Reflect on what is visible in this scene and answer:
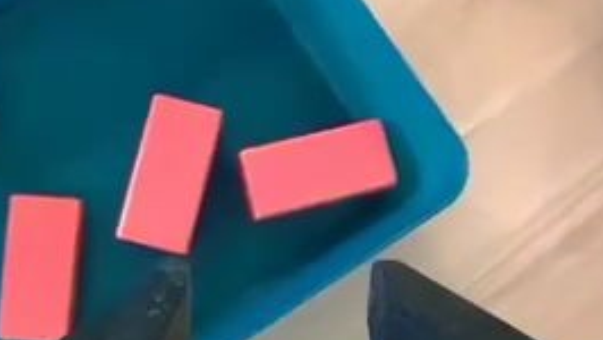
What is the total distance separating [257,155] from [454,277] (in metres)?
0.109

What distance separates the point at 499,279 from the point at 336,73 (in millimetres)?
119

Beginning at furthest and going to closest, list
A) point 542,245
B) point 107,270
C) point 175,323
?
point 542,245 → point 107,270 → point 175,323

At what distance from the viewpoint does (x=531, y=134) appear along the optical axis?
0.355 meters

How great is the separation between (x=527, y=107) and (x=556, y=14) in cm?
4.9

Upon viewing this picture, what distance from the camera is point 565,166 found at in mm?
355

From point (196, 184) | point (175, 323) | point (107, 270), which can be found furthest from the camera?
point (107, 270)

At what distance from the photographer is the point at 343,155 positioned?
0.308 m

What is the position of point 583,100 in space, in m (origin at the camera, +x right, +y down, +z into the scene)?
(0.132, -0.033, 0.360)

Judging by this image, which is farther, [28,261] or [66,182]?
[66,182]

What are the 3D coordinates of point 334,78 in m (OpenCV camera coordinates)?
(0.014, -0.042, 0.339)

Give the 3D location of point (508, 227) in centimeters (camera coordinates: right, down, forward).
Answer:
(9.4, 2.6, 34.7)

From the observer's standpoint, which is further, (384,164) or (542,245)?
(542,245)

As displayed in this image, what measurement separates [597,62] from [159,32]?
0.207 meters

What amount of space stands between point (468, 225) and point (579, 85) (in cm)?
8.7

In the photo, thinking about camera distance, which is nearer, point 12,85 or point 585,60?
point 12,85

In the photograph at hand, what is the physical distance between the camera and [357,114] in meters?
0.336

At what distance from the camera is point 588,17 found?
14.44 inches

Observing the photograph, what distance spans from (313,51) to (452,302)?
10.18 inches

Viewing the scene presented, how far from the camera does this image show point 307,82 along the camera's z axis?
34.1 cm

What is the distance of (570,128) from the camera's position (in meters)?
0.358

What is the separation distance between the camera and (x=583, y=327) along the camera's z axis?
13.59 inches

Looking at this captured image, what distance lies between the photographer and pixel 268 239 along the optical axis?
1.077 ft
